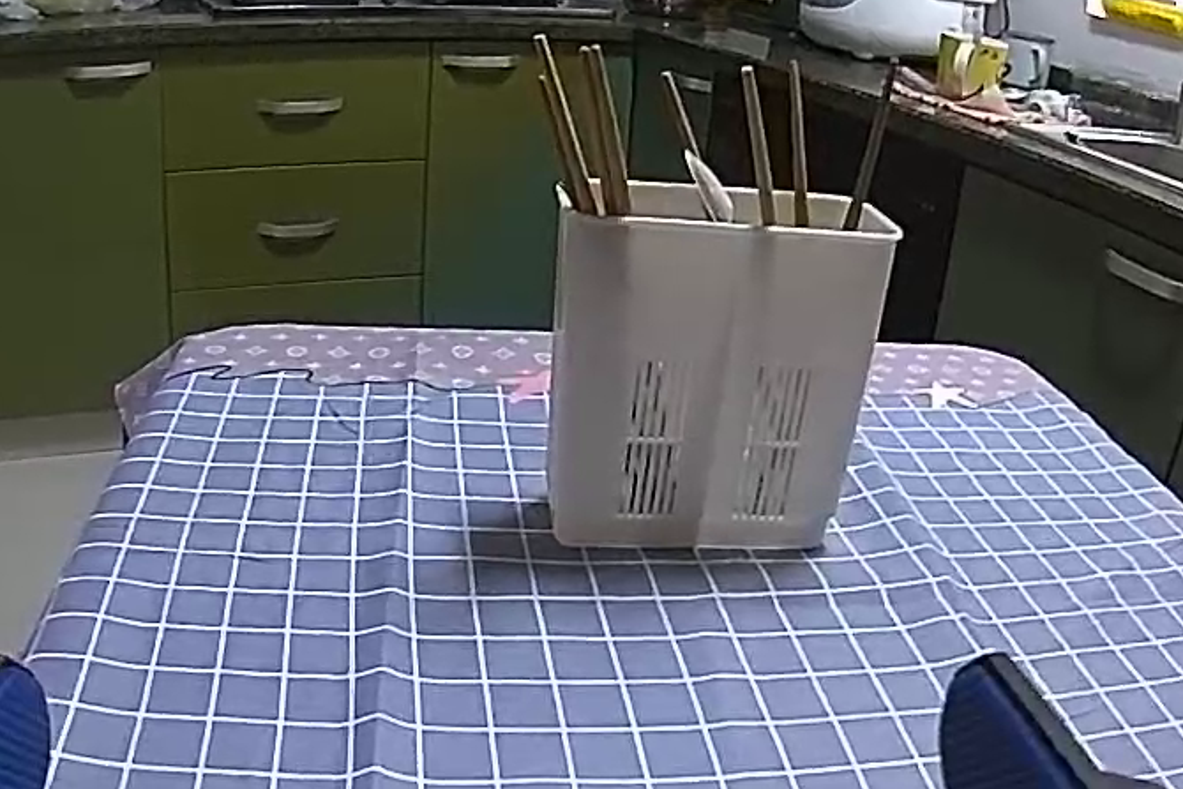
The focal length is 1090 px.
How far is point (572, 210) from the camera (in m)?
0.43
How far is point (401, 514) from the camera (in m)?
0.52
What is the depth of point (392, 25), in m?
1.83
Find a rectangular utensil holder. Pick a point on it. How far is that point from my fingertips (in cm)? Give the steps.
Where the fingertips would meet: pixel (488, 650), depth ~ 13.1 cm
Rectangular utensil holder: pixel (712, 353), depth ~ 45.5 cm
Ahead = object depth - fingertip depth = 45.5 - 13.1 = 32.4 cm
Right of the fingertips ~ 9.4 cm
Down from the fingertips ~ -4.1 cm
Total distance = sqrt(ahead**2 + right**2 + down**2) = sqrt(32.4**2 + 9.4**2 + (-4.1)**2) = 34.0 cm
